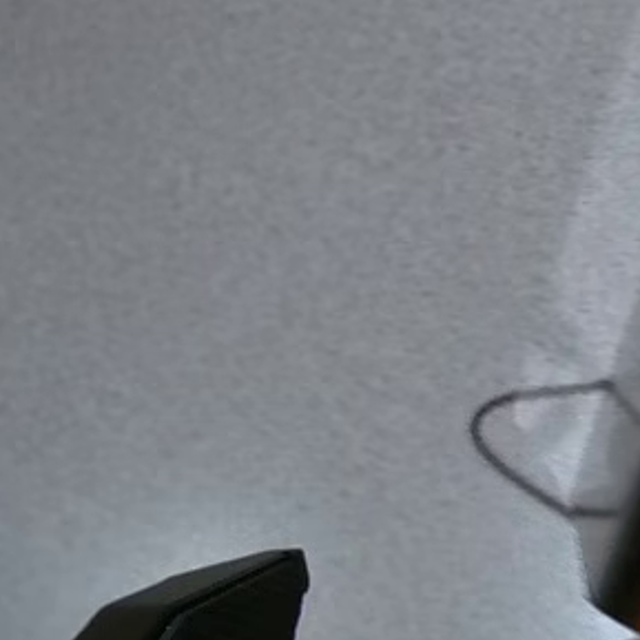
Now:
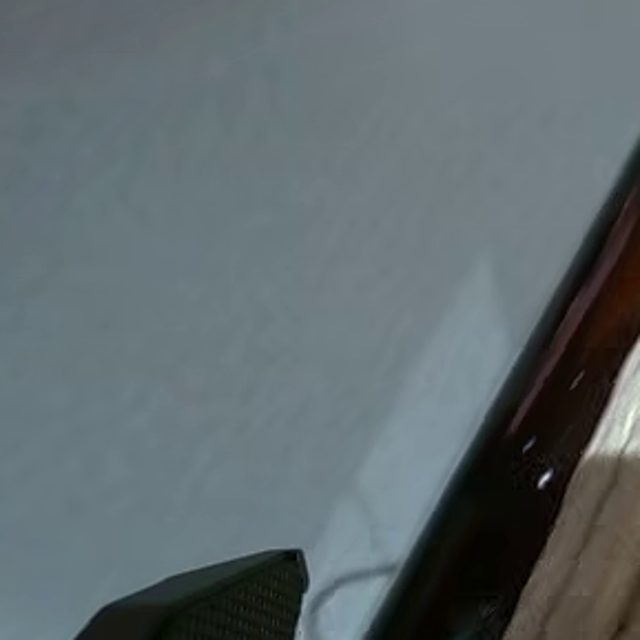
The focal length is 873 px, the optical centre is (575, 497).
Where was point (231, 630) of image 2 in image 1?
on the gripper
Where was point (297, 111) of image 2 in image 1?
out of view
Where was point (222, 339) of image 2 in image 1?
[401, 72]
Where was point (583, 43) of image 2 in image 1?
out of view
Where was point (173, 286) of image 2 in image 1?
[335, 21]
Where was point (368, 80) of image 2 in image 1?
out of view
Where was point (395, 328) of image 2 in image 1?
[596, 11]
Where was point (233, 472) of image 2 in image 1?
[445, 226]
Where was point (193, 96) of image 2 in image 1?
out of view
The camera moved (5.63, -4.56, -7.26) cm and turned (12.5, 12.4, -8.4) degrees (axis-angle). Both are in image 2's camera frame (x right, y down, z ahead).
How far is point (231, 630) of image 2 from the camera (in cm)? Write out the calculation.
Match in image 1: it moves with the camera, so can't triangulate
Depth ≈ 9.0 cm
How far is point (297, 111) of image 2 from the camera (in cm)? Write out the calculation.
Match in image 1: out of view, so can't triangulate
Depth ≈ 59.4 cm
